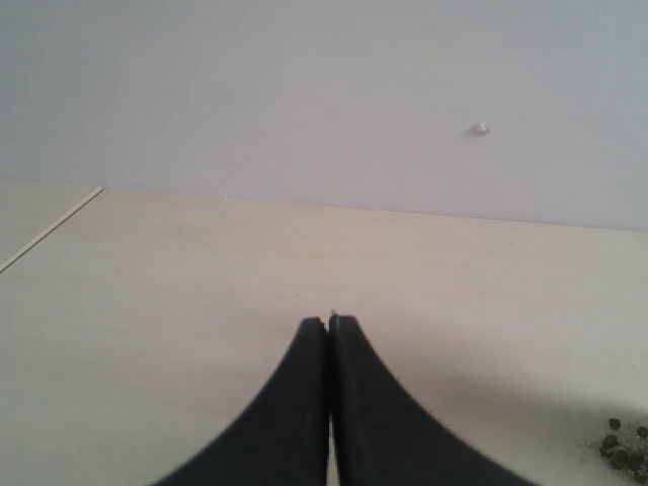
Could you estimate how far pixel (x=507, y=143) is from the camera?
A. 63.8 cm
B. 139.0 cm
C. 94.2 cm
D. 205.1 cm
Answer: A. 63.8 cm
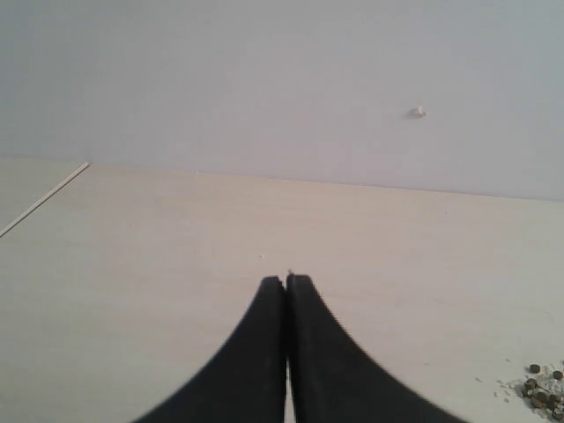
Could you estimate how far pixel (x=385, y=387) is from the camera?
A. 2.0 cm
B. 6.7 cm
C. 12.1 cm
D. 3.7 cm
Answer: B. 6.7 cm
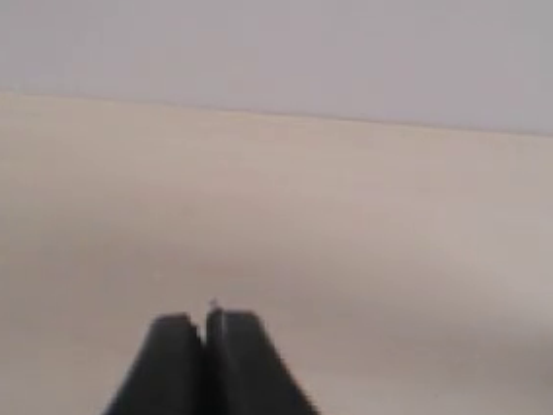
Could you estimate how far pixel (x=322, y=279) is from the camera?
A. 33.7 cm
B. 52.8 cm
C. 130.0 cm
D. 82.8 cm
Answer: B. 52.8 cm
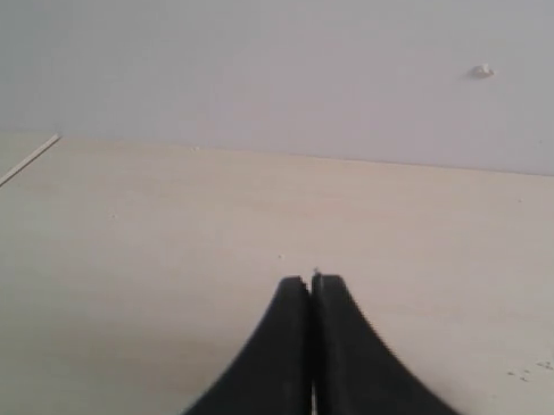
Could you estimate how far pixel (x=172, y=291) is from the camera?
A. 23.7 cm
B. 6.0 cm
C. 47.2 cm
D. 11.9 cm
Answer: C. 47.2 cm
